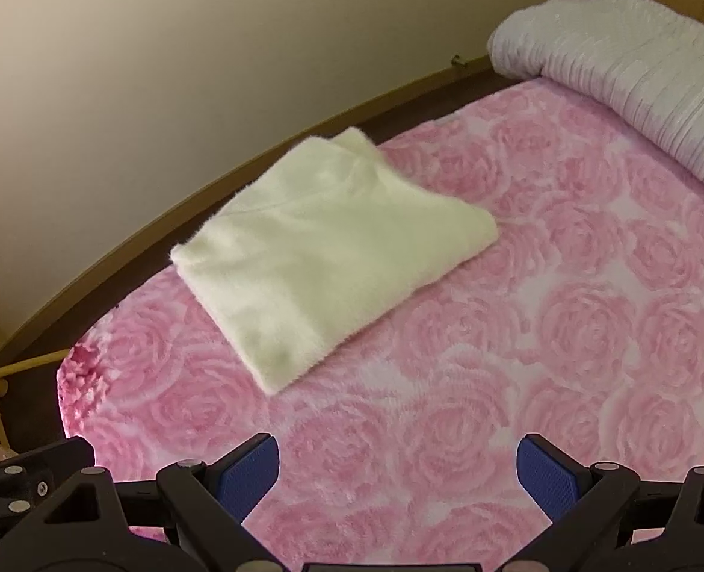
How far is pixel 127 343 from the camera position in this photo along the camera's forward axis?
49.2cm

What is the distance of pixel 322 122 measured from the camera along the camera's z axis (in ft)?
4.876

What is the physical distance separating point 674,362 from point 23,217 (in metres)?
1.454

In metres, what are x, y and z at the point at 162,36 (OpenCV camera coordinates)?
(-0.506, -0.667, 0.977)

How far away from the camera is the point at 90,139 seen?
3.373 feet

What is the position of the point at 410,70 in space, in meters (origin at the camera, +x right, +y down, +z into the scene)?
(0.198, -0.813, 1.542)

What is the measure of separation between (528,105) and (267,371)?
23.98 inches

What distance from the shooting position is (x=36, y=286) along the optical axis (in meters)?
1.153

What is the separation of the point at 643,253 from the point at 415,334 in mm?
329

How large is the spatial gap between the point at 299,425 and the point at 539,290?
30.5 centimetres

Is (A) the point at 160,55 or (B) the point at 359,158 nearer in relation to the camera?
(B) the point at 359,158

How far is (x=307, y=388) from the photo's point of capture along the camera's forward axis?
17.38 inches

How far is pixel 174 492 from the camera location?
78 mm

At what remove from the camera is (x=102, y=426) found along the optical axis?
43.1 centimetres

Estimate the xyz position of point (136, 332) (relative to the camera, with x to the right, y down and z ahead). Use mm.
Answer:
(-262, 49, 500)

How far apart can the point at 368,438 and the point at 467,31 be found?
1.685 m

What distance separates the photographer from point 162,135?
3.835 feet

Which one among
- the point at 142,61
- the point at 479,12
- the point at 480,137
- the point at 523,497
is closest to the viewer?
the point at 523,497

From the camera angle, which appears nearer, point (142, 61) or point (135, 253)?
point (142, 61)

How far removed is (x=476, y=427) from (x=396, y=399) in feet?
0.273

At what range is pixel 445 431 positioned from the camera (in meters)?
0.404

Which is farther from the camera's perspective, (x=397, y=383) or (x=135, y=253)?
(x=135, y=253)

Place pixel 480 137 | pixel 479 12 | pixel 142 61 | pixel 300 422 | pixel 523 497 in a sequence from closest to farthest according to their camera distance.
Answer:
pixel 523 497
pixel 300 422
pixel 480 137
pixel 142 61
pixel 479 12
